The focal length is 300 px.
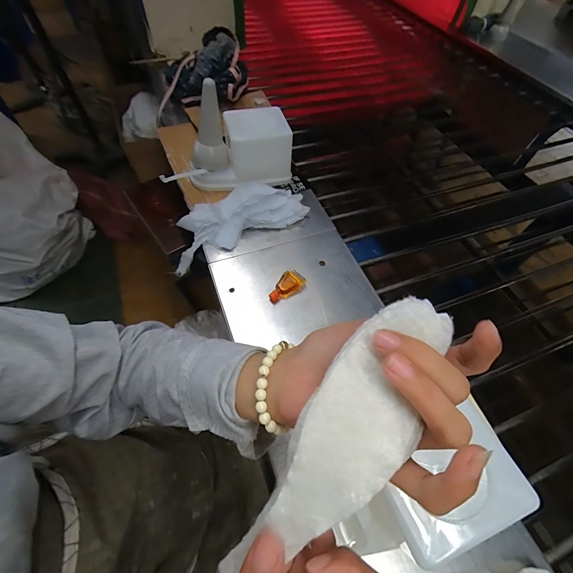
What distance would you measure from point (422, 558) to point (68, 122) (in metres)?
2.328

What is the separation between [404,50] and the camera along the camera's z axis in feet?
4.514

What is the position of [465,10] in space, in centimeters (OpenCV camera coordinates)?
(65.1, -100.7, 109.4)

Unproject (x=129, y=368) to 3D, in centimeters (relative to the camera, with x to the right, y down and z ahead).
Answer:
(-14.5, 7.6, 27.7)

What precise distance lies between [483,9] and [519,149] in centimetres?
56.2

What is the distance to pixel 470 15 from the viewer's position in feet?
3.648

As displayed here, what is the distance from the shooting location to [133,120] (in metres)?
1.251

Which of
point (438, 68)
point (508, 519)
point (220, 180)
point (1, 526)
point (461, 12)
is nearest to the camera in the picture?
point (1, 526)

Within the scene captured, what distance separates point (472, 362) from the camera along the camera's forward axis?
0.171m

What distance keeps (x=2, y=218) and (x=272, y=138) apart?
110.2cm

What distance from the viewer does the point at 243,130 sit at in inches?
20.27

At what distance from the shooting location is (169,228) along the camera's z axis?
2.689 ft

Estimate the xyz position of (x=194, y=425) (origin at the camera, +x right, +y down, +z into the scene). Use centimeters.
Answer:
(-7.8, 11.8, 25.5)

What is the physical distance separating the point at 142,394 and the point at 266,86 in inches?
36.11

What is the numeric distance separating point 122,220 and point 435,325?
1.619 metres

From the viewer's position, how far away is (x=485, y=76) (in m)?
1.107

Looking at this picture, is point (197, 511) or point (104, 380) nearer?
point (104, 380)

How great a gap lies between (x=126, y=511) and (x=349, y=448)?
348 millimetres

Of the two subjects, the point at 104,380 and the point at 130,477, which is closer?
the point at 104,380

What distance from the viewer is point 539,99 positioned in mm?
941

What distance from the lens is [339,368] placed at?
0.545 feet

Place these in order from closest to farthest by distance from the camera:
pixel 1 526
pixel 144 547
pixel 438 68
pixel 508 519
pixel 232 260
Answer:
1. pixel 1 526
2. pixel 508 519
3. pixel 144 547
4. pixel 232 260
5. pixel 438 68

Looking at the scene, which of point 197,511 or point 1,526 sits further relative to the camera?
point 197,511
